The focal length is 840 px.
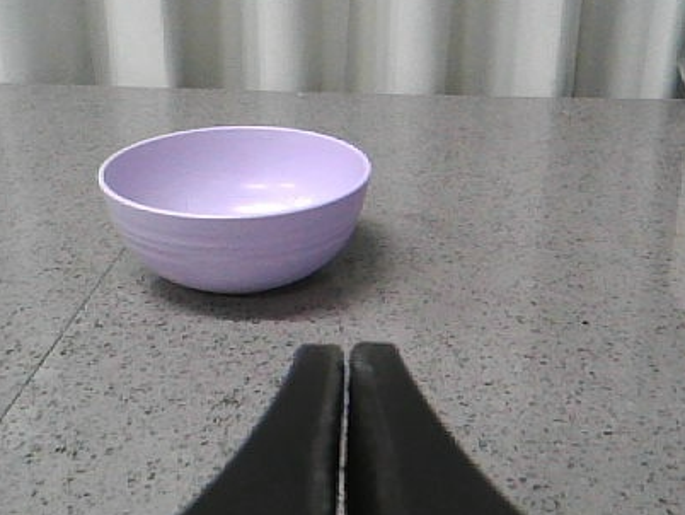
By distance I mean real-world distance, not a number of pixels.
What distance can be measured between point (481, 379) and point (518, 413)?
0.025 m

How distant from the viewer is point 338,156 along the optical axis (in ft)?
1.474

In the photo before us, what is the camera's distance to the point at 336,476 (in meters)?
0.087

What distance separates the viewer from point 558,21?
0.749m

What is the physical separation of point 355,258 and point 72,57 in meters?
0.503

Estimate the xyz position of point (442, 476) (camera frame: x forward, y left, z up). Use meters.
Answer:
(0.085, -0.010, -0.021)

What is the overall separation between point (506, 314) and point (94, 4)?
57.5cm

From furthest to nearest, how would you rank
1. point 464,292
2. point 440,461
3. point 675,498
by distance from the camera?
1. point 464,292
2. point 675,498
3. point 440,461

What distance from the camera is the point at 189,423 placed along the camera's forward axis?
32.4 cm

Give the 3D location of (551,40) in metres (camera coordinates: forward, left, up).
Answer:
(0.757, -0.190, 0.198)

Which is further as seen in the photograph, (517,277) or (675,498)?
(517,277)

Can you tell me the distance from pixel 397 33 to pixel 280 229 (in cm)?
45.4

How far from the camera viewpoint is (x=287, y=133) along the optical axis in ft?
1.537

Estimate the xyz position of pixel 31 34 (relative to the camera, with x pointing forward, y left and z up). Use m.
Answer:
(0.795, 0.295, 0.211)

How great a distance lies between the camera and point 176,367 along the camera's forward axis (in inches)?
14.10

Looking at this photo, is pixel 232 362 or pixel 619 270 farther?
pixel 619 270

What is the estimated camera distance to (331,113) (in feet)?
2.348

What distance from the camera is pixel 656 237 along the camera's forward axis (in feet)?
1.575

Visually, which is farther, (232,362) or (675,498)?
(232,362)

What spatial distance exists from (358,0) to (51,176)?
1.143ft

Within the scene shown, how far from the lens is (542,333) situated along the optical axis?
385 mm

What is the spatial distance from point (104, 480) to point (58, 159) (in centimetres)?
35.7

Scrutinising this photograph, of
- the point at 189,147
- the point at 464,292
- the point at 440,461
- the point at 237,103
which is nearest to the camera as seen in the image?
the point at 440,461
